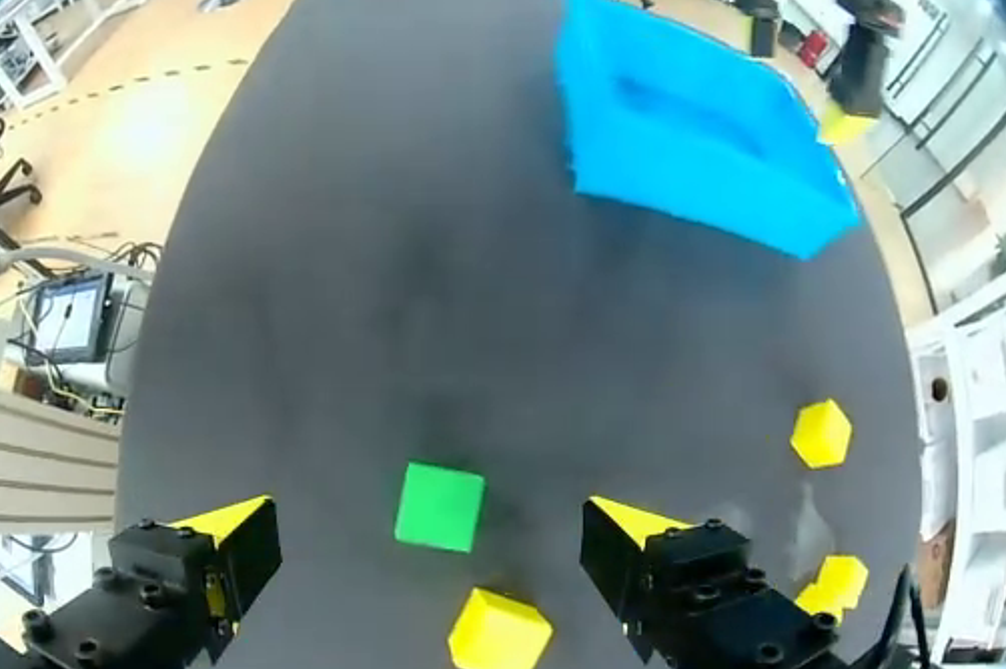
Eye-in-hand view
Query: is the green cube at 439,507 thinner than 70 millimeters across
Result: yes
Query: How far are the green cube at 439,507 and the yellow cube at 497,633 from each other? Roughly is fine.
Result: 56 millimeters
